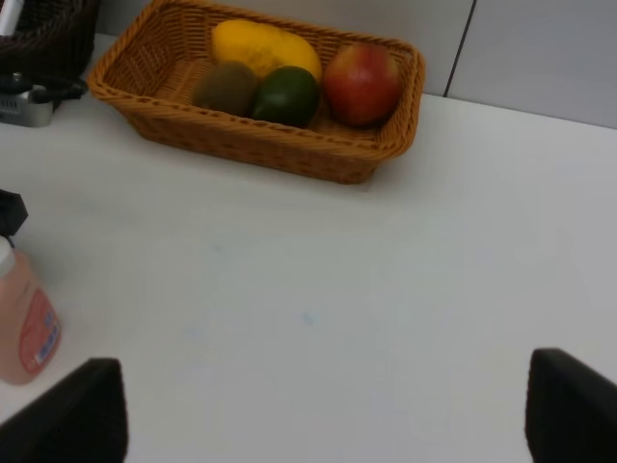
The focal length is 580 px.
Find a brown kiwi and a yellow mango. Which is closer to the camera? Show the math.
Brown kiwi: at (226, 89), depth ≈ 54.6 cm
Yellow mango: at (264, 47), depth ≈ 60.5 cm
Comparison: 54.6 < 60.5
Closer to the camera: brown kiwi
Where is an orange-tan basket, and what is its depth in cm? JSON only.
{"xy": [148, 74], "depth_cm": 61.0}
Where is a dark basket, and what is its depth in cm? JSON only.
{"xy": [52, 42], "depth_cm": 53.2}
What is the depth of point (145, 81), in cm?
60.4
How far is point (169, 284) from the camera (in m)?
0.462
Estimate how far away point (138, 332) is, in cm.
43.0
